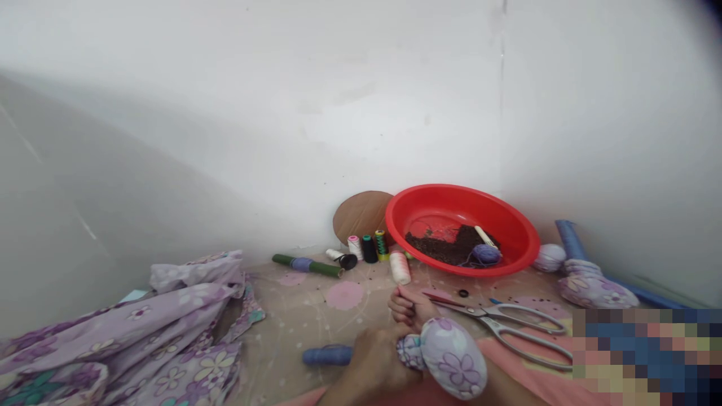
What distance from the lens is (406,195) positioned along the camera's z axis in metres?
0.565

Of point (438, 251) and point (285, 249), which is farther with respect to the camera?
point (285, 249)

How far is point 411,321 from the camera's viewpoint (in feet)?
0.957

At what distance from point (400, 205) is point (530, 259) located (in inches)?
13.69

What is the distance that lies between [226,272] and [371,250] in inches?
15.40

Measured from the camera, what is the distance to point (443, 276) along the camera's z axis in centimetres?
47.5

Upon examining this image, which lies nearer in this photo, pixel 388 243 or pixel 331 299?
pixel 331 299

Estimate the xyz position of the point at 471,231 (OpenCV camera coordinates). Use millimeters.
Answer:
(398, 138, 606)

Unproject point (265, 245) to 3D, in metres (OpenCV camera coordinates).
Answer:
(-0.312, 0.204, 0.615)

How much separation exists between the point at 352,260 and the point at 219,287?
1.116 feet

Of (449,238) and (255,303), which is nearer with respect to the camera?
(255,303)

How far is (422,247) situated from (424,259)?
14.8 centimetres

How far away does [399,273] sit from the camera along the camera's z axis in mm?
463

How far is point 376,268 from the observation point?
540 mm

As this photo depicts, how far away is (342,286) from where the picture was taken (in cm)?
48.2

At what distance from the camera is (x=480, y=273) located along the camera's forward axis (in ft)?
1.298

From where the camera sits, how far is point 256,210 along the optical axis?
22.58 inches

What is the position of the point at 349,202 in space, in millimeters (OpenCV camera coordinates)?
(-20, 6, 589)

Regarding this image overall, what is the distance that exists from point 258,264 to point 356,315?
0.433 metres

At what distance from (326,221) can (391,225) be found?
24.0 centimetres

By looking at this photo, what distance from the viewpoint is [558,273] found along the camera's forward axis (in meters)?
0.435
